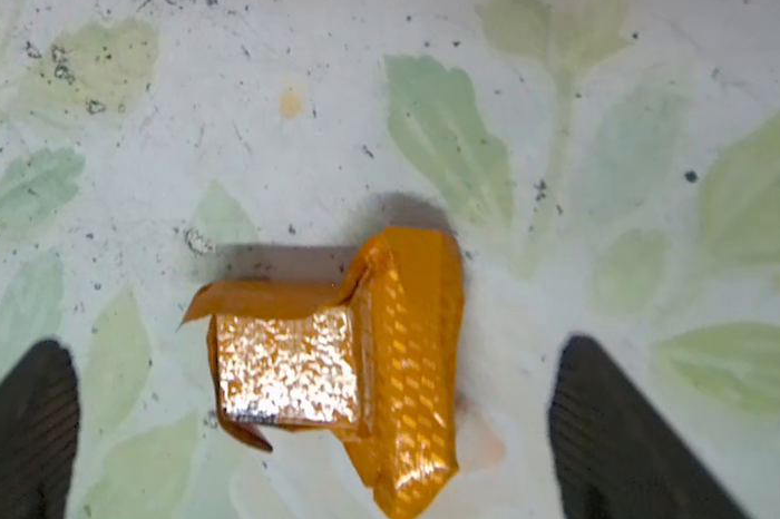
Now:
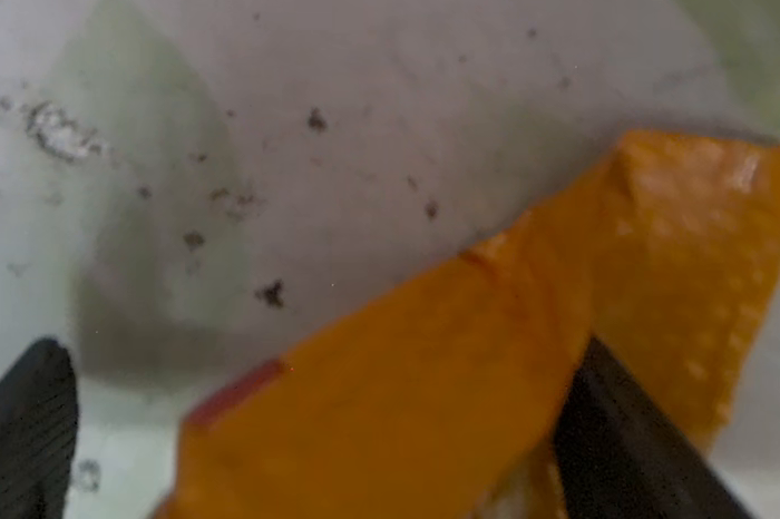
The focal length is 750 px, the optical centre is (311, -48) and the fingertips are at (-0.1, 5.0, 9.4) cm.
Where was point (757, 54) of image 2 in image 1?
[454, 189]
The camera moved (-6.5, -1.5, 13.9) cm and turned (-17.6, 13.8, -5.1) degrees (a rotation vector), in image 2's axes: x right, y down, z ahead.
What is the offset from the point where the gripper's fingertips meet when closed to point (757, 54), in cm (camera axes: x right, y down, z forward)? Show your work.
Match in image 1: (454, 189)
Lens distortion: small
Without the rotation = (454, 189) rotated by (17.6, -13.8, 5.1) degrees = (258, -48)
Parallax in x = 258 - 757 = -499 px
Pixels from centre = 258 - 311 = -53 px
Depth = (focal length · move right - pixels from centre · move ahead) / parallax = (750 · (-6.5) - (-53) · 13.9) / (-499) = (-4875 - (-736.7)) / (-499) = -4138.3 / (-499) = 8.3 cm
Right of the camera = (x - centre x) · depth / focal length = (757 - 311) · 8.3 / 750 = 4.9 cm
Down from the camera = (y - centre y) · depth / focal length = (54 - (-48)) · 8.3 / 750 = 1.1 cm
From the fingertips = (right, down, depth) - fingertips = (4.9, 1.1, 8.3) - (-0.1, 5.0, 9.4) = (5.0, -3.9, -1.1) cm
Between the fingers? no
